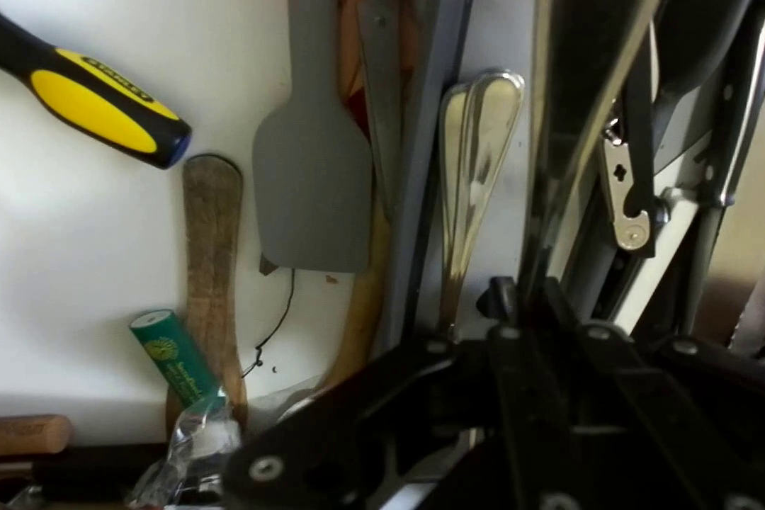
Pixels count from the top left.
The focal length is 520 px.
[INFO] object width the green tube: 23 millimeters
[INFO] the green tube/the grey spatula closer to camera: the grey spatula
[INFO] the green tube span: 57 millimeters
